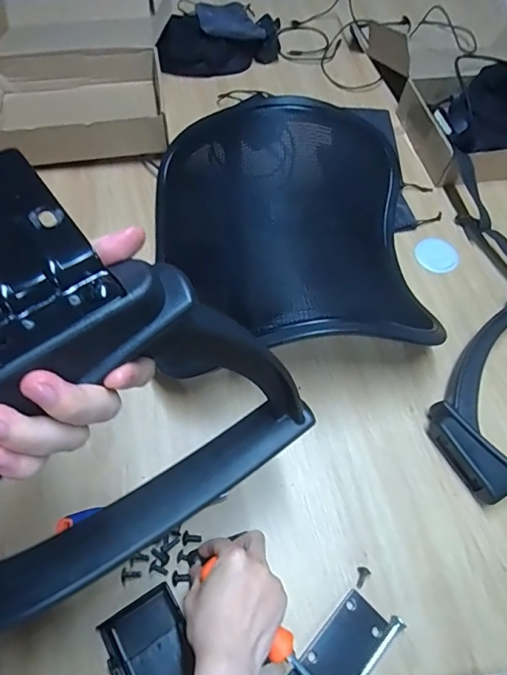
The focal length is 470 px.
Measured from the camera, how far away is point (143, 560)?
51.3cm

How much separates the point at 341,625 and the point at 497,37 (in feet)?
4.066

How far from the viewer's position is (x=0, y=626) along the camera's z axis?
30.9cm

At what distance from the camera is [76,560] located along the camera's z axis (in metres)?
0.350

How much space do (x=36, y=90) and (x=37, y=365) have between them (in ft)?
2.917

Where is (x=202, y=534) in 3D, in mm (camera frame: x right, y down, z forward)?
(-58, 224, 532)

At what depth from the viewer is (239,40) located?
3.100 ft

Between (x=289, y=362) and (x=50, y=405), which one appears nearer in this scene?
(x=50, y=405)

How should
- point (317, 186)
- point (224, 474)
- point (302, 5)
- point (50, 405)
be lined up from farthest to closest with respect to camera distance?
point (302, 5), point (317, 186), point (224, 474), point (50, 405)

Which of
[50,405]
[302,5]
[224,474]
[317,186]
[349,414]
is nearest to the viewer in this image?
[50,405]

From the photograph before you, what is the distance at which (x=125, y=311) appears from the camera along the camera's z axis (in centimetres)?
23.2

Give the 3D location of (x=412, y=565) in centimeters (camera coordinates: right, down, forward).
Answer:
(18.0, 25.8, 53.0)

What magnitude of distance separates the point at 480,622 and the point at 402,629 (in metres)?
0.093

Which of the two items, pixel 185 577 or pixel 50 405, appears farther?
pixel 185 577

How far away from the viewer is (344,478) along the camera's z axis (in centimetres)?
56.8

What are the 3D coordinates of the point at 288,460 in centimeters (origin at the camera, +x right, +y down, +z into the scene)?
(4.3, 15.1, 57.3)

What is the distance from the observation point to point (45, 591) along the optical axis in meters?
0.332

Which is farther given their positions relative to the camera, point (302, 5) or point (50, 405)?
point (302, 5)

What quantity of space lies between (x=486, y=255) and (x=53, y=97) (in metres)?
0.845

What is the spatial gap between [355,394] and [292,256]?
0.751 feet

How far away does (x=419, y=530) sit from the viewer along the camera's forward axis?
21.51 inches

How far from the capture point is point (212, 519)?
1.777 ft

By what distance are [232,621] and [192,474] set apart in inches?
4.78
